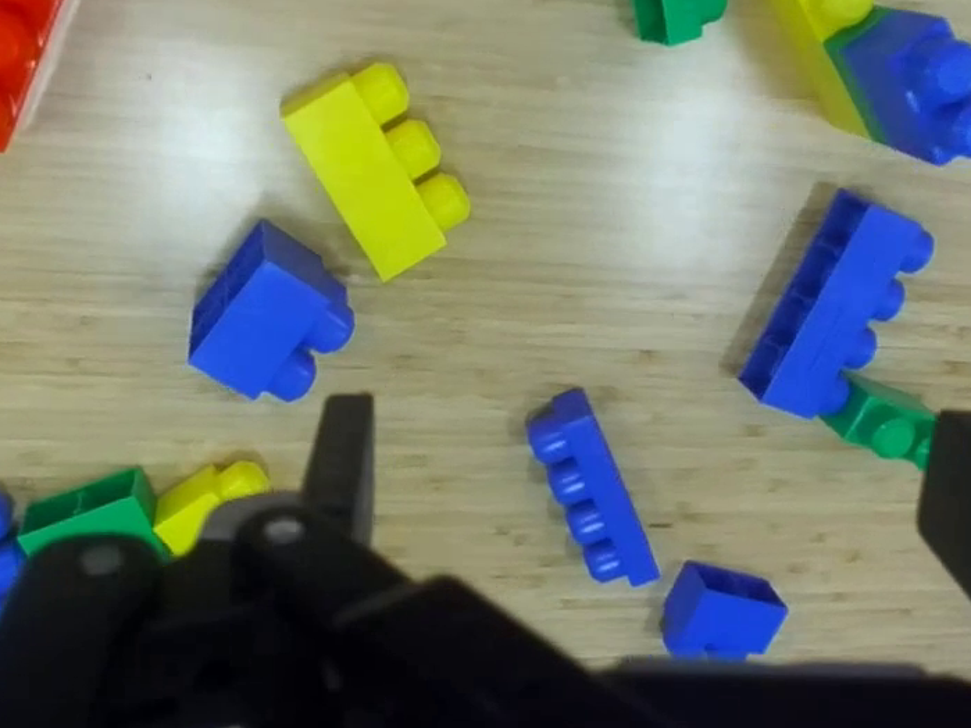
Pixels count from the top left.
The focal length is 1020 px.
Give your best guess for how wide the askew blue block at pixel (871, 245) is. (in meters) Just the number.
0.052
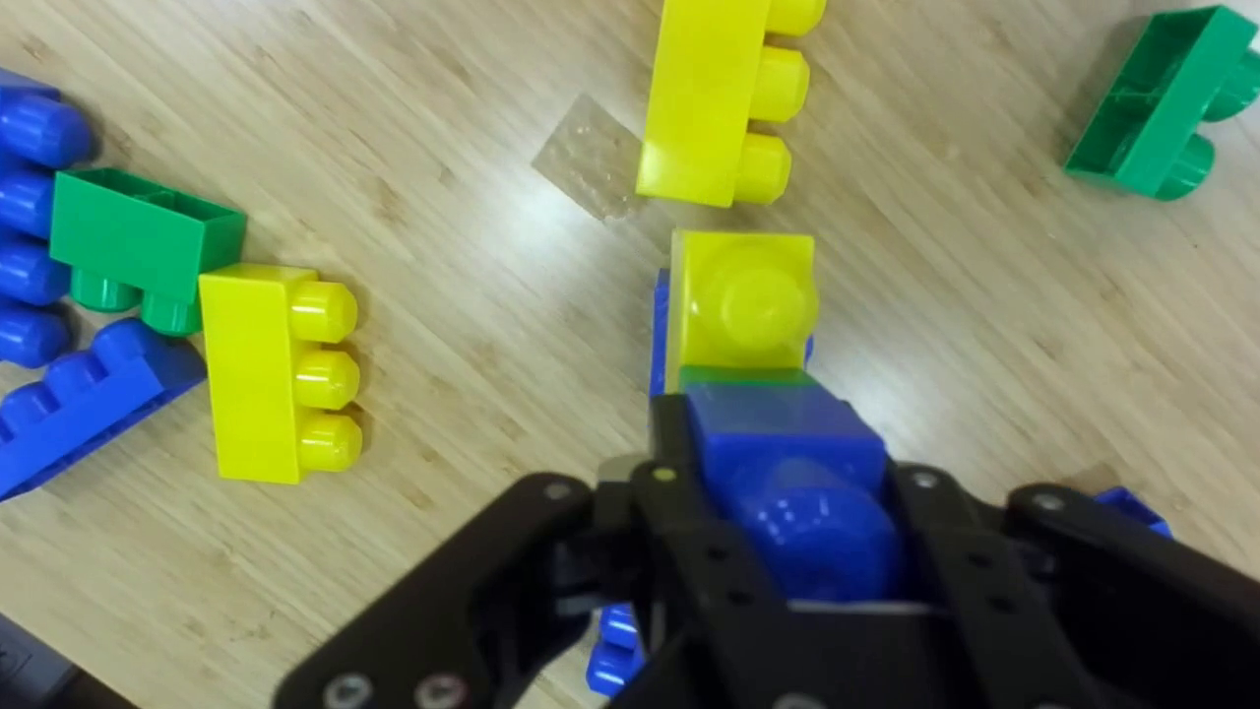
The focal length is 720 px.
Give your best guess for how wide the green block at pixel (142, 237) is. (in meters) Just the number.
0.063
